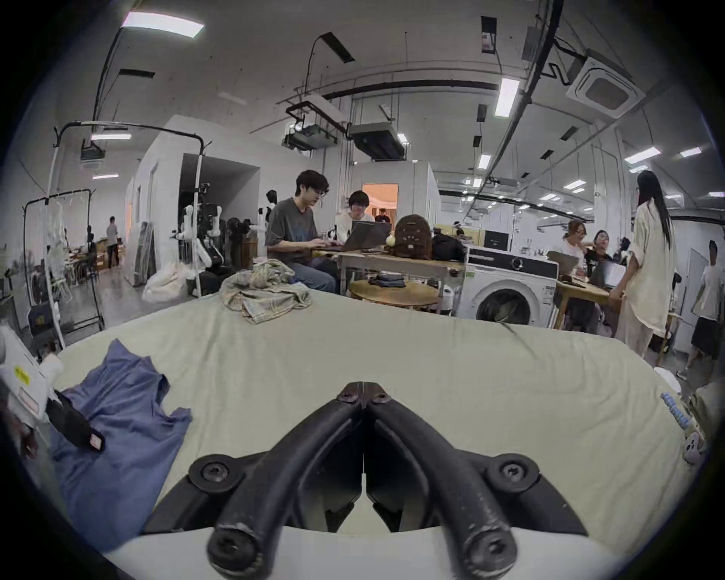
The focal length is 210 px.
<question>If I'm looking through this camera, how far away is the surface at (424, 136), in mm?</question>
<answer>5746 mm</answer>
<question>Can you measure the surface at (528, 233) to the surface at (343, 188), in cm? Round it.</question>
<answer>631 cm</answer>
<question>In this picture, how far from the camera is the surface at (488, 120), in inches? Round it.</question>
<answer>172 in</answer>
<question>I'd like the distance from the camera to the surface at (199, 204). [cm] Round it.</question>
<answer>209 cm</answer>
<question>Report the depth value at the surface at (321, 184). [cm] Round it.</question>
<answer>143 cm</answer>
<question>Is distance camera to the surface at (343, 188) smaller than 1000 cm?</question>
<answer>yes</answer>
